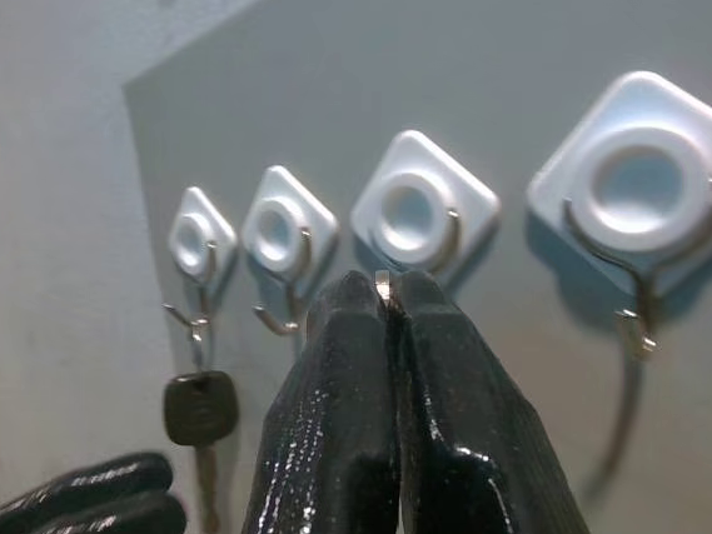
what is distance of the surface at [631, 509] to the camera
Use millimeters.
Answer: roughly 132 mm
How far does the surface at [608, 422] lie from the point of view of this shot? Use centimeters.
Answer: roughly 13.3 cm
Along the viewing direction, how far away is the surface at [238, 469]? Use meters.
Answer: roughly 0.249 m
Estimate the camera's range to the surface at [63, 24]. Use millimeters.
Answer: roughly 317 mm
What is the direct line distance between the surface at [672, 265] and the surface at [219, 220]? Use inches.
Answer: roughly 7.0 in
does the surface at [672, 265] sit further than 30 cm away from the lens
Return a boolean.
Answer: false
